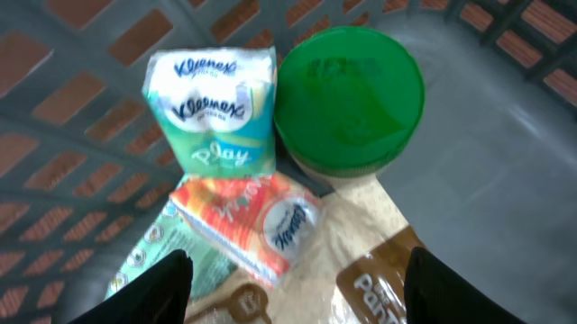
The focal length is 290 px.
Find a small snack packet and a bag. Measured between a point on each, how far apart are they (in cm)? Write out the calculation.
Small snack packet: pixel (255, 215), depth ≈ 15.7 cm
Bag: pixel (209, 88), depth ≈ 11.5 cm
Difference in the image plane ≈ 5.9 cm
Depth difference = 15.7 - 11.5 = 4.2 cm
Straight-line distance = √(difference in the image plane² + depth difference²) = √(5.9² + 4.2²) = 7.2 cm
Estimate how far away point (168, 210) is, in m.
0.18
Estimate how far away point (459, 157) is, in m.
0.19
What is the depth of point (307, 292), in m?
0.17
